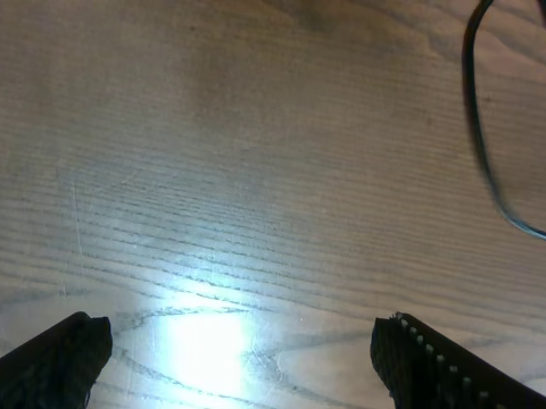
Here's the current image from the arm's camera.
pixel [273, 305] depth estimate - 10.0in
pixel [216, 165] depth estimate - 8.7in
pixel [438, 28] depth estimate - 8.8in
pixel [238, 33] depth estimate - 8.1in
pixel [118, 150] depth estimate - 8.3in
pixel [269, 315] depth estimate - 10.1in
